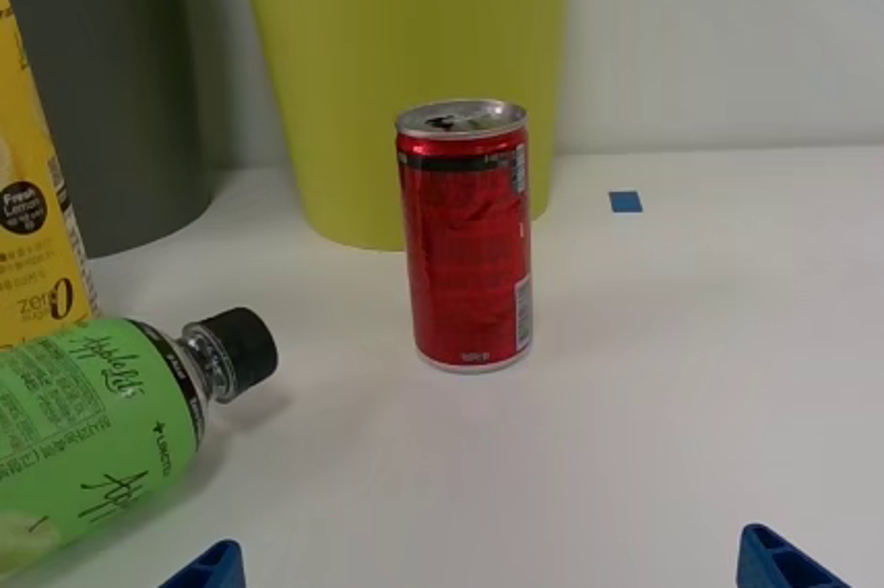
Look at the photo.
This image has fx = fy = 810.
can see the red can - Yes
